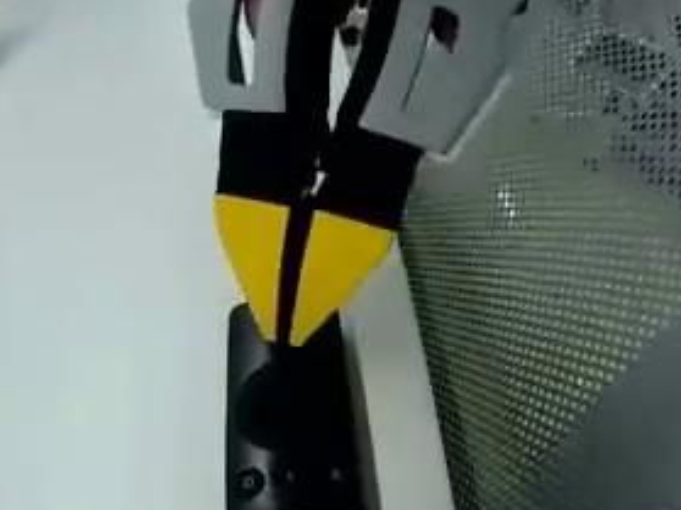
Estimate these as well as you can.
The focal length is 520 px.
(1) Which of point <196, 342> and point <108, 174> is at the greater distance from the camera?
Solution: point <108, 174>
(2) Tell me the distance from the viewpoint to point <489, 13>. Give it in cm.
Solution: approximately 10.7 cm
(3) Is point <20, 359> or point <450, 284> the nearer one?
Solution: point <20, 359>
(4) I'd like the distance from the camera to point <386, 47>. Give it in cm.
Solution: approximately 11.6 cm
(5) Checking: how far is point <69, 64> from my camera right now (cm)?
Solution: approximately 42.1 cm
